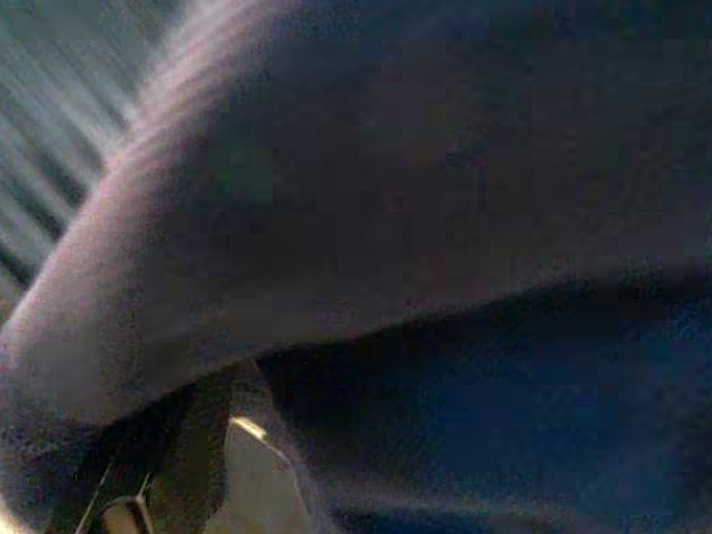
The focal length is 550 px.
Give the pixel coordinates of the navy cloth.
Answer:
[442, 225]

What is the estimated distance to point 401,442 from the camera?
0.067m

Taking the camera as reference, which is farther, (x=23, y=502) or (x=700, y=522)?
(x=23, y=502)

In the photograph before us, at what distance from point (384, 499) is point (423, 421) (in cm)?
1.3

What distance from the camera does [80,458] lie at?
0.068m

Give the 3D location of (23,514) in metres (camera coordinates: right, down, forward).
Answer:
(-0.045, 0.034, 0.075)

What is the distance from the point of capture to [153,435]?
68 mm

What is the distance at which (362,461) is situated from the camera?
69 mm

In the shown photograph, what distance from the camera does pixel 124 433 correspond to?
0.068 metres

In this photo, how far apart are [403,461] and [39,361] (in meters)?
0.044

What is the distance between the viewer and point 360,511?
71 millimetres

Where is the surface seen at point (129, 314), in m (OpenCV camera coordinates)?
(-0.025, 0.005, 0.061)

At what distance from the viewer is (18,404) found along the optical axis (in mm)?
68

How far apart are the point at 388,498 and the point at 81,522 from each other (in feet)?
0.116

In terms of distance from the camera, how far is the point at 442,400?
6.3 cm
